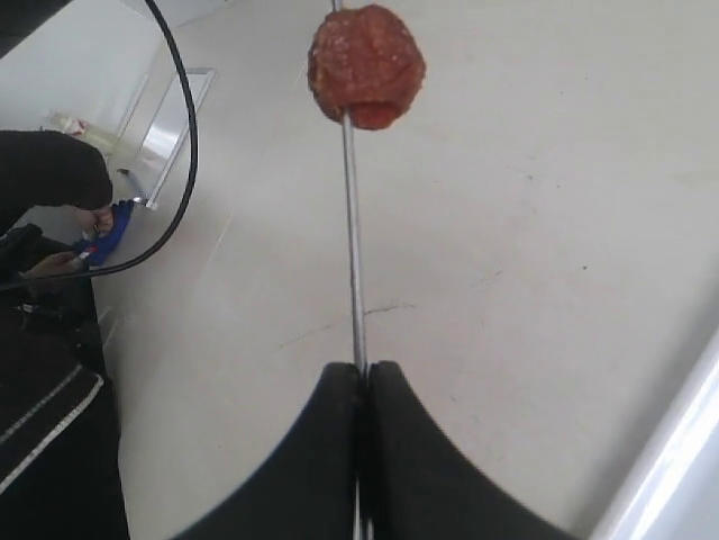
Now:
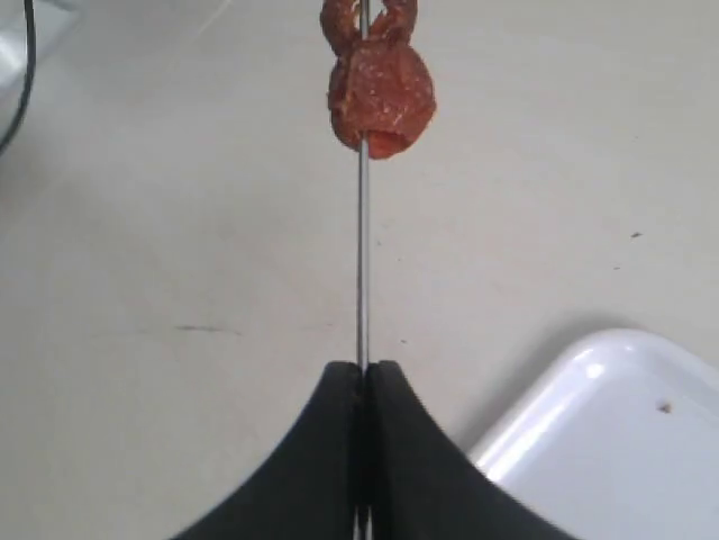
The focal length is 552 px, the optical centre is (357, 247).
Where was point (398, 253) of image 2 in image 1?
[554, 182]
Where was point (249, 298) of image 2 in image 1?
[414, 271]
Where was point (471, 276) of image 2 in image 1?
[644, 177]
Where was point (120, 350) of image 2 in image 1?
[312, 349]
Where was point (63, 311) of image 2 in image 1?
[259, 328]
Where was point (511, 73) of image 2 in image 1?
out of view
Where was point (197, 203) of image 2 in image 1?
[346, 202]
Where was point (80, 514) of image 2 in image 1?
hidden
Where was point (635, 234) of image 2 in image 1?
out of view
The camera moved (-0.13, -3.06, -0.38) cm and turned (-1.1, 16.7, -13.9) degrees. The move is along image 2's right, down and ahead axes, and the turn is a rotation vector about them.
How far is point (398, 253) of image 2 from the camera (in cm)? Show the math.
Same point in image 1: (554, 182)
Lens distortion: small
Without the rotation = (554, 182) rotated by (1.1, -16.7, 13.9) degrees = (397, 203)
Parallax in y = 203 − 253 = -50 px
Pixels from centre = 203 − 247 = -44 px
Depth = (focal length × move down − pixels from centre × move ahead) ÷ parallax = (552 × (-3.06) − (-44) × (-0.38)) ÷ (-50) = (-1689.12 − 16.72) ÷ (-50) = -1705.84 ÷ (-50) = 34.1 cm
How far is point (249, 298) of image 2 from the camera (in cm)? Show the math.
Same point in image 1: (414, 271)
Lens distortion: small
Without the rotation = (414, 271) rotated by (1.1, -16.7, 13.9) degrees = (247, 254)
Parallax in y = 254 − 298 = -44 px
Pixels from centre = 254 − 247 = 7 px
Depth = (focal length × move down − pixels from centre × move ahead) ÷ parallax = (552 × (-3.06) − 7 × (-0.38)) ÷ (-44) = (-1689.12 − (-2.66)) ÷ (-44) = -1686.46 ÷ (-44) = 38.3 cm
